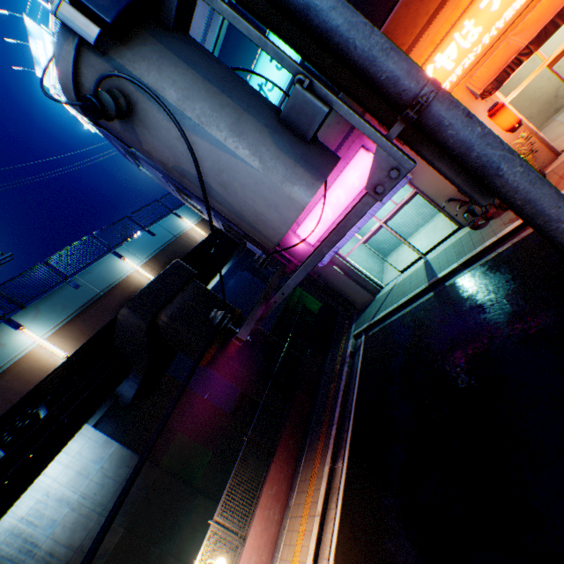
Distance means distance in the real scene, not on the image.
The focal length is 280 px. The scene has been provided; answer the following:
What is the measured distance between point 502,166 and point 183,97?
1.74 metres

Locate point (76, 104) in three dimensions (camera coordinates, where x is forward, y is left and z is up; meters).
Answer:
(1.56, 1.14, 0.98)

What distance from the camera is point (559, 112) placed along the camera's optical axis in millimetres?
10375

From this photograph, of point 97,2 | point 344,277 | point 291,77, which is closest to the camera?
point 97,2

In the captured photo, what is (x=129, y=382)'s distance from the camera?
1675 centimetres

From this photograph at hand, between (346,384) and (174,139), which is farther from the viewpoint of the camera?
(346,384)

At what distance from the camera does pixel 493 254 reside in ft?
29.3

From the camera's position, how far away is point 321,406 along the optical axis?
11758mm

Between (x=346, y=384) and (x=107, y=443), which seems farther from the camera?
(x=107, y=443)

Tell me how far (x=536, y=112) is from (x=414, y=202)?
510 centimetres

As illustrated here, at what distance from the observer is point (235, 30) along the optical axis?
32.6 ft

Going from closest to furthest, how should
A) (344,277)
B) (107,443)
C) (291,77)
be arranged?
(291,77) → (344,277) → (107,443)

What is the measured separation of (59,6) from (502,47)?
35.8 ft

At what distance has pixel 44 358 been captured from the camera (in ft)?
34.1

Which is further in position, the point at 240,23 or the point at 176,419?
the point at 176,419

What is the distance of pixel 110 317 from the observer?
12.4 m

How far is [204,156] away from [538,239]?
975 centimetres

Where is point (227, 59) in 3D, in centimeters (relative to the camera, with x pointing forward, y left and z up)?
(1054, 203, 832)

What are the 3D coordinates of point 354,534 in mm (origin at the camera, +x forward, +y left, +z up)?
(6953, -1793, -6225)

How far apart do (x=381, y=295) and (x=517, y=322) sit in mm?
6774

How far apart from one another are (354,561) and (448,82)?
13.1 meters

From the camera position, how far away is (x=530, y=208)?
1524 mm

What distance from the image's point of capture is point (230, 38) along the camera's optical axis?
1013 centimetres
